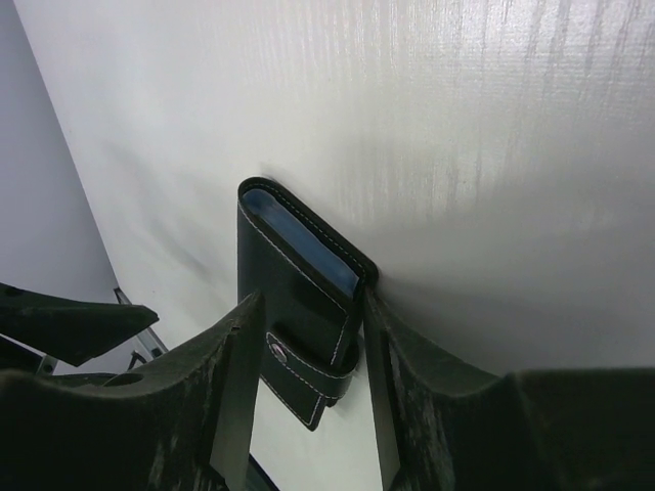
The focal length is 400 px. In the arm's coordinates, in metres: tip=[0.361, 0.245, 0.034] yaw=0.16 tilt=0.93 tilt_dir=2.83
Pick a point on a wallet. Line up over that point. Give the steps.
Wallet: pixel (312, 276)
Spot straight below the gripper: (313, 300)
Gap right in the image: about 0.002 m
Gap up in the image: about 0.012 m
Image right, in the arm's axes = (cos(yaw), sin(yaw)) = (cos(0.16), sin(0.16)) = (0.987, 0.159)
Image up, in the arm's axes = (-sin(yaw), cos(yaw)) = (-0.159, 0.987)
Move = gap right * image right + gap up * image up = 0.002 * (0.987, 0.159) + 0.012 * (-0.159, 0.987) = (0.000, 0.012) m
New position = tip + move = (0.361, 0.245) + (0.000, 0.012) = (0.361, 0.257) m
Length of the move = sqrt(0.000^2 + 0.012^2) = 0.012 m
Lined up before the move (within 0.02 m)? 0.012 < 0.02, so yes
